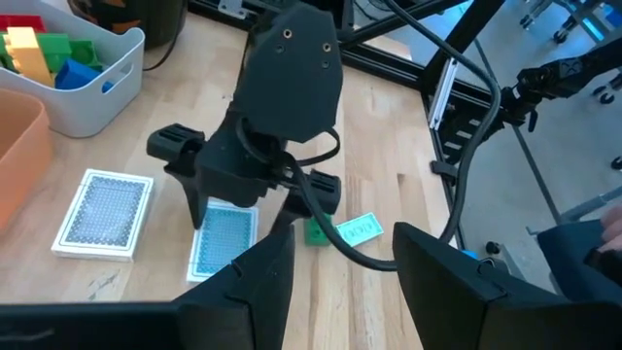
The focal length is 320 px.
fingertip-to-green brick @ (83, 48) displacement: 294 millimetres to the left; 75 millimetres up; 316 millimetres forward
